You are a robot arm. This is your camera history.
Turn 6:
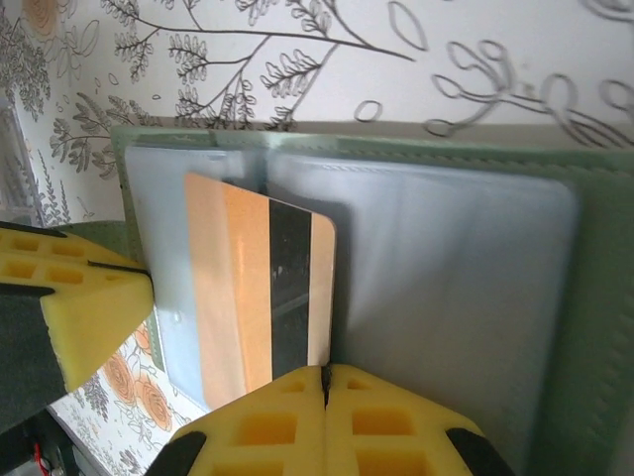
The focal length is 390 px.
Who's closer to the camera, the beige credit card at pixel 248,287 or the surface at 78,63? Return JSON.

{"result": "beige credit card at pixel 248,287"}

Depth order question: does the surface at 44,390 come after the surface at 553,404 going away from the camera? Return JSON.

{"result": true}

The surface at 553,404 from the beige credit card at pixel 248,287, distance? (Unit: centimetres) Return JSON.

{"result_cm": 7.8}

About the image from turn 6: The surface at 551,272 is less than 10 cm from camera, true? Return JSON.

{"result": true}

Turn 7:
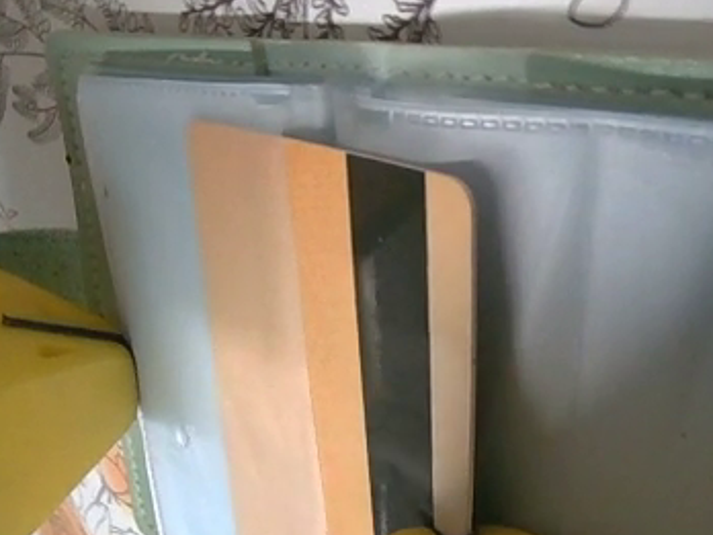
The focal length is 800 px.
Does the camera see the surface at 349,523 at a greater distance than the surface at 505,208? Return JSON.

{"result": true}

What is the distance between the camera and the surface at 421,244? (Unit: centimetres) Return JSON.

{"result_cm": 8.2}

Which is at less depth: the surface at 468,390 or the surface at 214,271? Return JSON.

{"result": "surface at 468,390"}

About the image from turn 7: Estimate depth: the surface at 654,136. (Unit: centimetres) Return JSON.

{"result_cm": 6.7}

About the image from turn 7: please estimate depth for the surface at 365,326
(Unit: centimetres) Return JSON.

{"result_cm": 9.2}

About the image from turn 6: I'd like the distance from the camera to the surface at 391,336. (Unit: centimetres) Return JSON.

{"result_cm": 9.1}

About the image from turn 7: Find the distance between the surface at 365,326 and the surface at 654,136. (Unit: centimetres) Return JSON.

{"result_cm": 4.0}

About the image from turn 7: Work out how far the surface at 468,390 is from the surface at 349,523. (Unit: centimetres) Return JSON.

{"result_cm": 3.3}

